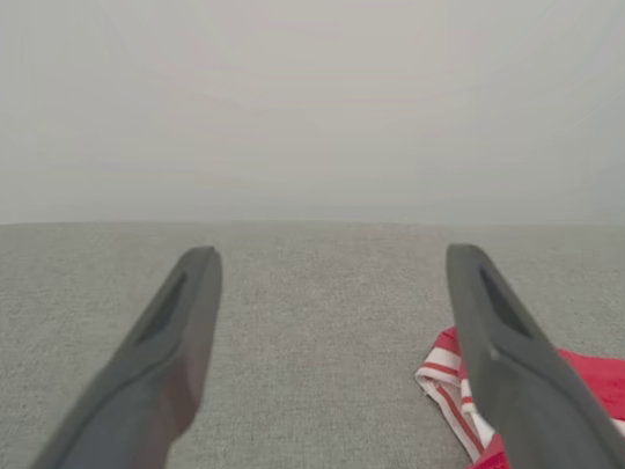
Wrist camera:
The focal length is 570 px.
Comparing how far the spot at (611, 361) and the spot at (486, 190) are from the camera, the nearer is the spot at (611, 361).
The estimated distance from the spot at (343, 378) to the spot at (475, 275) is 23.3 cm.
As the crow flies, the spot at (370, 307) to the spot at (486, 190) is 44.4 cm.
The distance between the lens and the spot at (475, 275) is 9.5 cm.
